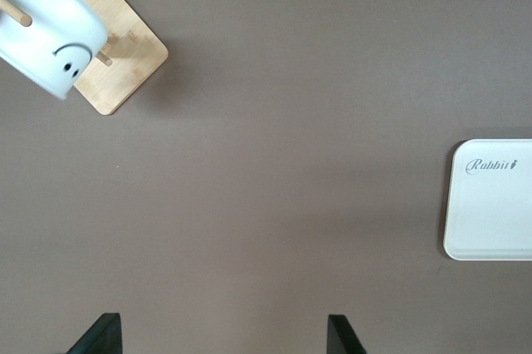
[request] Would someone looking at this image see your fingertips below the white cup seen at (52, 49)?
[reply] Yes.
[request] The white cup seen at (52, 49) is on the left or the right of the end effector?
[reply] Hmm, left.
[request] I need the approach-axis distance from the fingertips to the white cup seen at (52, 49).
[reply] 7.1 inches in the pointing direction.
